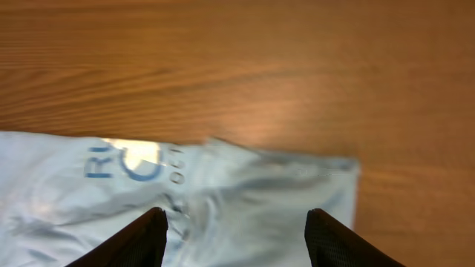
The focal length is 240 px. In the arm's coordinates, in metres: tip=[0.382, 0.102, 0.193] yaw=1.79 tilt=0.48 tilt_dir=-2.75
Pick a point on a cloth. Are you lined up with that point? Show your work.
Cloth: pixel (236, 193)
Spot straight below the gripper: (250, 168)
Offset right in the image ≈ -0.018 m
Offset up in the image ≈ -0.031 m
Image right, in the arm's axes = (cos(yaw), sin(yaw)) = (cos(1.79), sin(1.79)) = (-0.217, 0.976)
Image up, in the arm's axes = (-sin(yaw), cos(yaw)) = (-0.976, -0.217)
Move = offset right * image right + offset up * image up = -0.018 * (-0.217, 0.976) + (-0.031) * (-0.976, -0.217) = (0.034, -0.011) m
Target = tip + move = (0.382, 0.102) + (0.034, -0.011) = (0.416, 0.091) m
Length of the move = sqrt(0.034^2 + (-0.011)^2) = 0.036 m
Lined up (within 0.02 m)? 0.036 >= 0.02, so no
